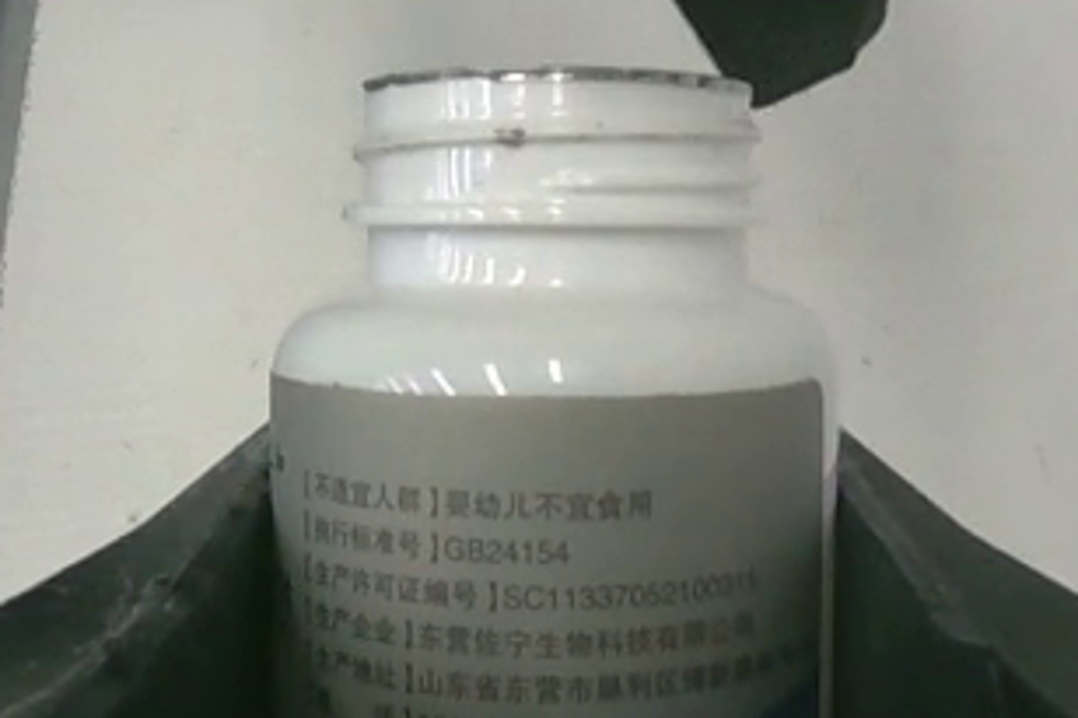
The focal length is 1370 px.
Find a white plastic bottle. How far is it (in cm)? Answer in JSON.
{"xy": [554, 443], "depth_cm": 9.9}
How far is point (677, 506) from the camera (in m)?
0.10
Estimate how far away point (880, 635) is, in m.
0.11
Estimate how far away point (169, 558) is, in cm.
10.3
